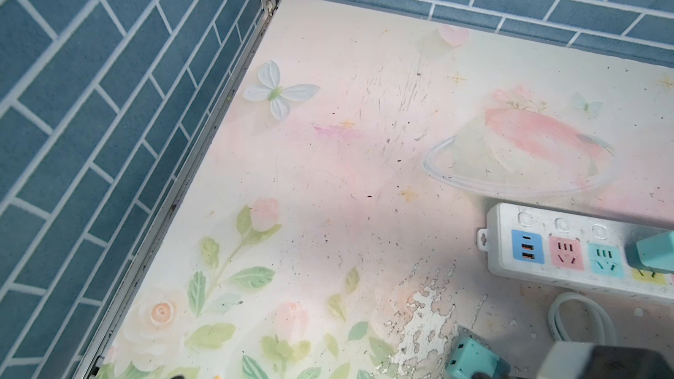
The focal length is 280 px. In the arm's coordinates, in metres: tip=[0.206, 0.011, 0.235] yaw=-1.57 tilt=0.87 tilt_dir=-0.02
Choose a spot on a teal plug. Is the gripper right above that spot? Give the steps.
Teal plug: at (473, 360)
Spot straight below the gripper: (323, 355)
Gap right in the image ≈ 0.154 m
Gap up in the image ≈ -0.005 m
Image right, in the arm's axes = (cos(yaw), sin(yaw)) = (cos(-1.57), sin(-1.57)) = (0.001, -1.000)
Image up, in the arm's axes = (-sin(yaw), cos(yaw)) = (1.000, 0.001)
Move = gap right × image right + gap up × image up = 0.154 × (0.001, -1.000) + (-0.005) × (1.000, 0.001) = (-0.005, -0.154) m
Target = tip + move = (0.206, 0.011) + (-0.005, -0.154) = (0.201, -0.143) m
Length of the move = √((-0.005)² + (-0.154)²) = 0.154 m
Lined up (within 0.02 m)? 0.154 ≥ 0.02, so no
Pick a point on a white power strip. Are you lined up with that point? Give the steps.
White power strip: at (552, 247)
Spot straight below the gripper: (323, 355)
Gap right in the image ≈ 0.262 m
Gap up in the image ≈ 0.105 m
Image right, in the arm's axes = (cos(yaw), sin(yaw)) = (cos(-1.57), sin(-1.57)) = (0.001, -1.000)
Image up, in the arm's axes = (-sin(yaw), cos(yaw)) = (1.000, 0.001)
Move = gap right × image right + gap up × image up = 0.262 × (0.001, -1.000) + 0.105 × (1.000, 0.001) = (0.105, -0.262) m
Target = tip + move = (0.206, 0.011) + (0.105, -0.262) = (0.311, -0.251) m
Length of the move = √(0.105² + (-0.262)²) = 0.282 m
Lined up (within 0.02 m)? 0.282 ≥ 0.02, so no
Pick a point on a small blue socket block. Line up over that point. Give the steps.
Small blue socket block: at (527, 242)
Spot straight below the gripper: (323, 355)
Gap right in the image ≈ 0.235 m
Gap up in the image ≈ 0.110 m
Image right, in the arm's axes = (cos(yaw), sin(yaw)) = (cos(-1.57), sin(-1.57)) = (0.001, -1.000)
Image up, in the arm's axes = (-sin(yaw), cos(yaw)) = (1.000, 0.001)
Move = gap right × image right + gap up × image up = 0.235 × (0.001, -1.000) + 0.110 × (1.000, 0.001) = (0.110, -0.235) m
Target = tip + move = (0.206, 0.011) + (0.110, -0.235) = (0.316, -0.224) m
Length of the move = √(0.110² + (-0.235)²) = 0.259 m
Lined up to begin with (within 0.02 m)? 0.259 ≥ 0.02, so no
